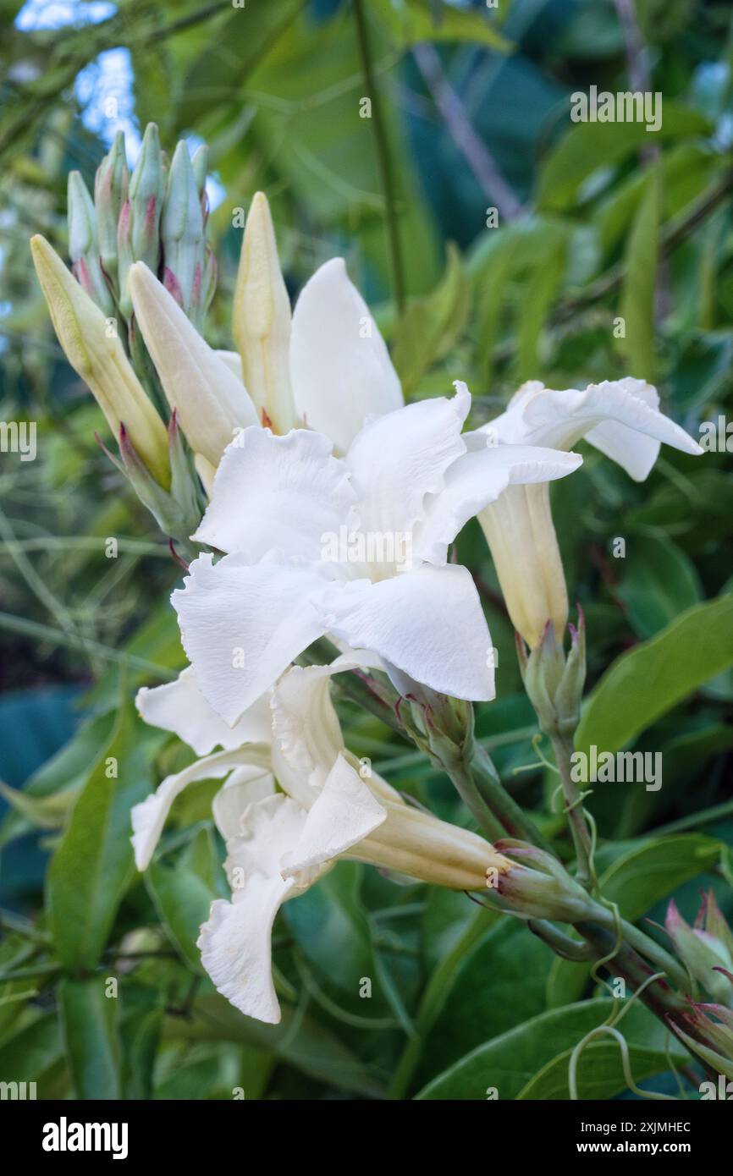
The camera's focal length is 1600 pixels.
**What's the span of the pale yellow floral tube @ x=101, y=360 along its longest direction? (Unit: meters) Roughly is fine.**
0.05 m.

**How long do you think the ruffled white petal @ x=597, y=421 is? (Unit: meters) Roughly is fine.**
0.04 m.

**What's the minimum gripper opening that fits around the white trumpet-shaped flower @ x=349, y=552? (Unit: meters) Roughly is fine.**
0.07 m.

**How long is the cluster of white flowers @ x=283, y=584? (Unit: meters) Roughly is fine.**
0.13 m.

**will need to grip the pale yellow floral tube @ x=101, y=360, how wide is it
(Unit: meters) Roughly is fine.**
0.01 m.

